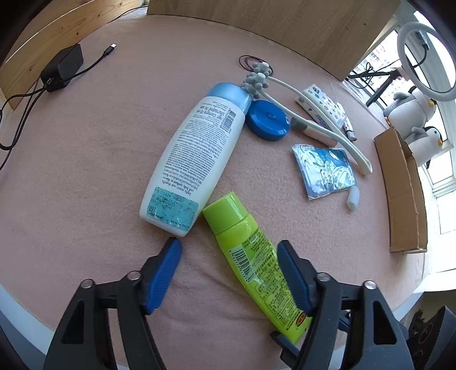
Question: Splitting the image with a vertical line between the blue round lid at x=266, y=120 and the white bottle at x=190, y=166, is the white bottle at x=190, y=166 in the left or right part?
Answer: left

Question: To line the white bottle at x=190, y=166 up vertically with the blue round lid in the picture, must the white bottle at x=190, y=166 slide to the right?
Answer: yes

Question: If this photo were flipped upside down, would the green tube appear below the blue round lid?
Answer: no

